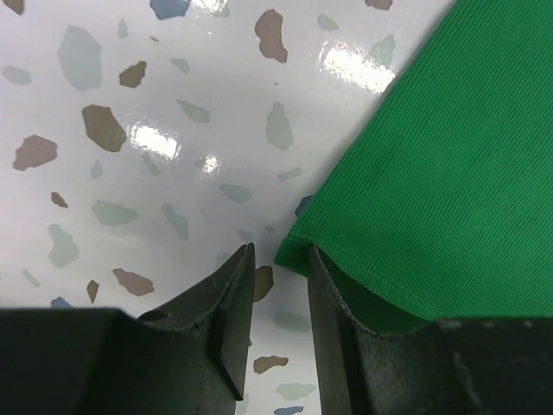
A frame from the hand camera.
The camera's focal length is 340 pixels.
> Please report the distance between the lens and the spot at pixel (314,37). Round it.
Looks like 13 centimeters.
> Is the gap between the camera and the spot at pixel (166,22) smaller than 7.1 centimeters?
No.
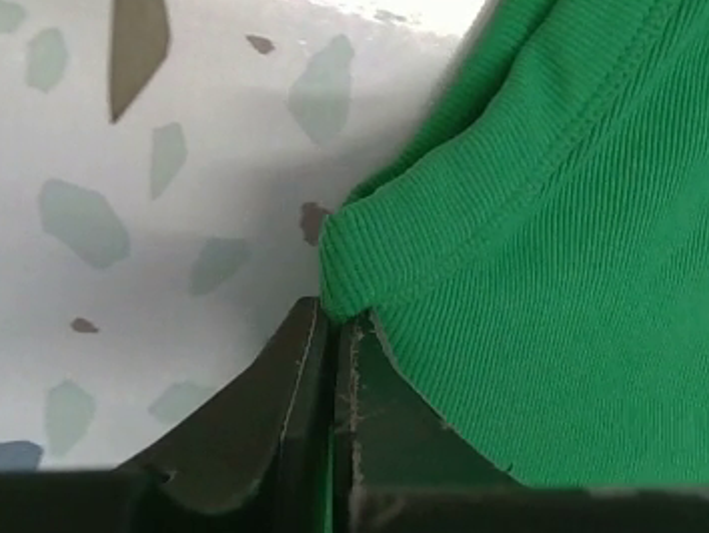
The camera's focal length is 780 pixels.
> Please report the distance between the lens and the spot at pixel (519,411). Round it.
Looks like 20 centimeters.
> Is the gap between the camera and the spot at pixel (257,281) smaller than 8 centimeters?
No.
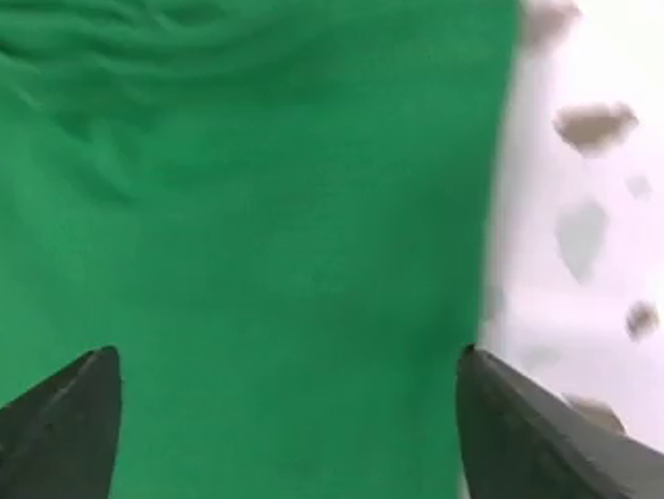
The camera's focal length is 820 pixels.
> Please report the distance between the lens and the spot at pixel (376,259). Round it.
Looks like 23 centimeters.
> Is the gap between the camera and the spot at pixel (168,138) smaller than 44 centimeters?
Yes.
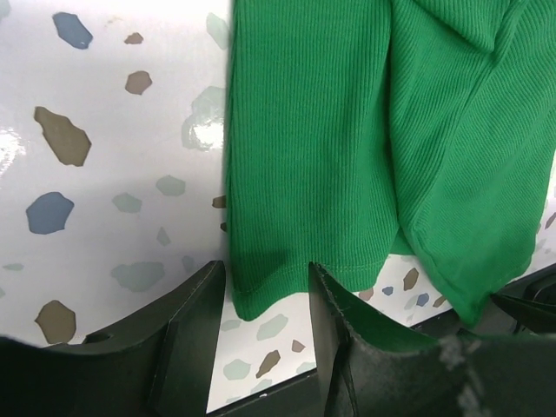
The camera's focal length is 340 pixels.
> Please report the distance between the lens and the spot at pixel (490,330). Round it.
Looks like 34 centimeters.
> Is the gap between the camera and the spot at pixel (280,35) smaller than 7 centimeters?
No.
